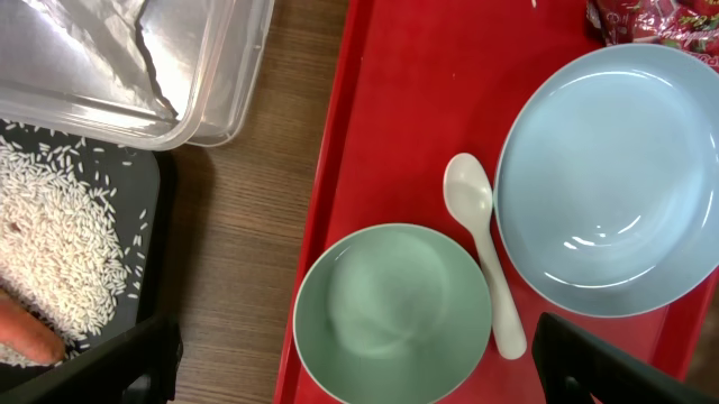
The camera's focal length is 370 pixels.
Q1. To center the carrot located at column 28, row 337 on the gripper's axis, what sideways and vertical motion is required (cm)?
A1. 21.1 cm to the left, then 10.6 cm down.

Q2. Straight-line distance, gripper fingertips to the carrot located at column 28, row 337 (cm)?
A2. 25.5 cm.

